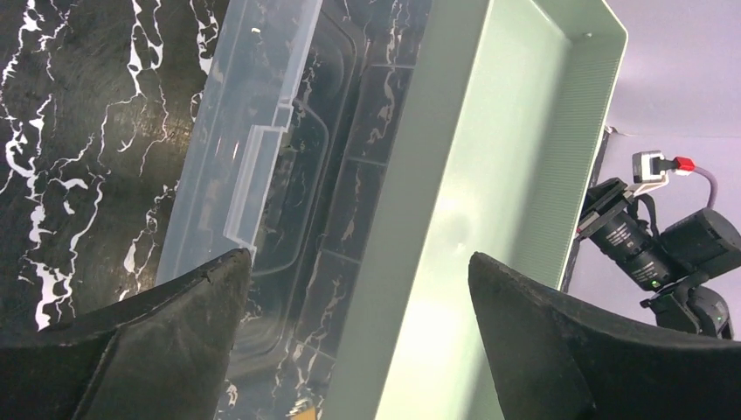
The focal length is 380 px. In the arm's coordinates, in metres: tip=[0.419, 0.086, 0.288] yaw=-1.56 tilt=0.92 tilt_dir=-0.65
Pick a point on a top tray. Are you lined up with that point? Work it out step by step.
Top tray: at (515, 131)
Where the gripper would land, going straight down: (183, 189)
Error right in the picture ≈ 0.199 m
Error up in the picture ≈ 0.052 m
Picture right, in the arm's axes = (cos(yaw), sin(yaw)) = (cos(-1.56), sin(-1.56)) = (0.011, -1.000)
Picture up, in the arm's axes = (-sin(yaw), cos(yaw)) = (1.000, 0.011)
Move = error right × picture right + error up × picture up = 0.199 × (0.011, -1.000) + 0.052 × (1.000, 0.011) = (0.054, -0.198) m
Target = tip + move = (0.419, 0.086) + (0.054, -0.198) = (0.473, -0.112) m
Length of the move = √(0.054² + (-0.198)²) = 0.205 m
Lined up (within 0.02 m)? 0.205 ≥ 0.02, so no
